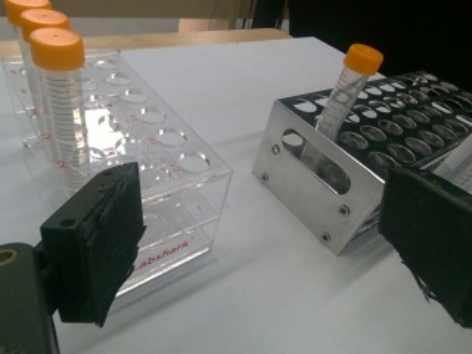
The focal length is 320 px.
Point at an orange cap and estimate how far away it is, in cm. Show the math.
Pixel: (365, 58)
Edge pixels: (347, 52), (379, 66)
Size in the image = sqrt((379 - 347)**2 + (66 - 52)**2) = 35 px
Real size ~ 2.1 cm
Distance = focal length * real size / size in the image = 320 * 2.1 / 35 = 19.2 cm
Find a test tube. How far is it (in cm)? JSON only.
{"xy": [58, 53], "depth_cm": 13.2}
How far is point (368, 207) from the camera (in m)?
0.20
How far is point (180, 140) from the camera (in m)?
0.18
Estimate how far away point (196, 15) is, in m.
1.68
